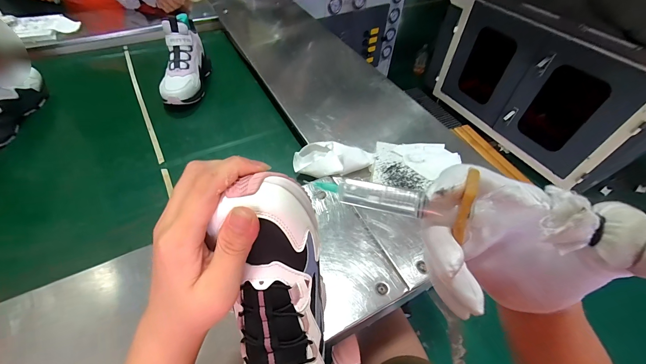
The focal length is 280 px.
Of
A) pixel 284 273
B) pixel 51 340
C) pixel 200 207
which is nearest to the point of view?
pixel 200 207

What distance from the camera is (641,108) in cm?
106.9

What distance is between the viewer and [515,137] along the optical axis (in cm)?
148.6

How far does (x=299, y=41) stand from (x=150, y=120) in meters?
0.65

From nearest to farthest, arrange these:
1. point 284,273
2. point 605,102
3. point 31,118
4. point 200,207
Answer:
1. point 200,207
2. point 284,273
3. point 31,118
4. point 605,102

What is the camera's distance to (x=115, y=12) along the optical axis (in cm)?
99.9

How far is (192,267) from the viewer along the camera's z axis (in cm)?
17.4

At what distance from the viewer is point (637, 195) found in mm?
1550

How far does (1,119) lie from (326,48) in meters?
0.81

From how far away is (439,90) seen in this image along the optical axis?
1.84m

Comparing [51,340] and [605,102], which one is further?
[605,102]

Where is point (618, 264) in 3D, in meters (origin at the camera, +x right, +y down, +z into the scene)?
(0.139, 0.039, 0.132)

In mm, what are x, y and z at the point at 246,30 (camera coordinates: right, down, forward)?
(-310, -615, 1131)

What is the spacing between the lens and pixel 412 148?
1.742ft

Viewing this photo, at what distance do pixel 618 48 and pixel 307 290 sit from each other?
60.72 inches

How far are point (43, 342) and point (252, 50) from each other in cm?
106.8

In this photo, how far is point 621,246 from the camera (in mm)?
128

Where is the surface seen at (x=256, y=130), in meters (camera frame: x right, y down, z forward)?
(-0.153, -0.119, 0.642)

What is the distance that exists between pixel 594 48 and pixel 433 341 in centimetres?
130.6

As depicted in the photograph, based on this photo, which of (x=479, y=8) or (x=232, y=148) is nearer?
(x=232, y=148)

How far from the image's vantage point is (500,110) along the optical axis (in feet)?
4.93

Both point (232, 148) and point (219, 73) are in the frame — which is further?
point (219, 73)

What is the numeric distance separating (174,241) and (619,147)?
1.76 metres
